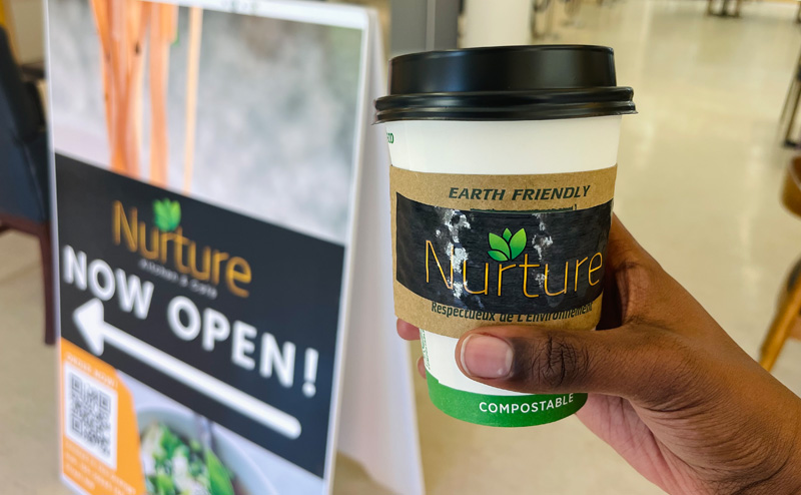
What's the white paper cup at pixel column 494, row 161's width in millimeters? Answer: 73 mm
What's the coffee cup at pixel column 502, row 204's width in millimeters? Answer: 77 mm
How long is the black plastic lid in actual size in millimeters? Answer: 86 mm
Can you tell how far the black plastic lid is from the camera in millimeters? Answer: 276 mm
